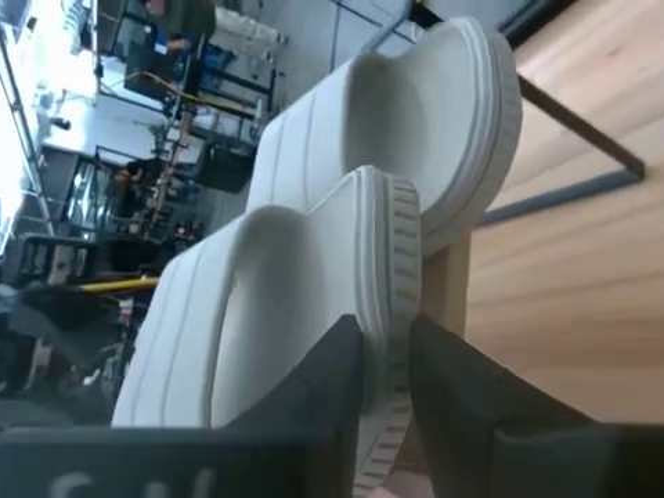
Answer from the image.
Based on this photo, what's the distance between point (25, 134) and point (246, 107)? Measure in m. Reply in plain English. Between point (25, 134) and point (246, 107), the distance is 2.150 metres.
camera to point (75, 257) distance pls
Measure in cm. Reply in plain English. In this image, the depth of point (75, 257) is roughly 35.5 centimetres.
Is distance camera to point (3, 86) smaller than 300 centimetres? No.
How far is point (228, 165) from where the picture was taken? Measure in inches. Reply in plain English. In camera coordinates, point (228, 165) has a depth of 187.5 inches.
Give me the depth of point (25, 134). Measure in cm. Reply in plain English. The camera is separated from point (25, 134) by 442.3 centimetres.
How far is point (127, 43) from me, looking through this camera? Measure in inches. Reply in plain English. The camera sees point (127, 43) at a depth of 162.1 inches.
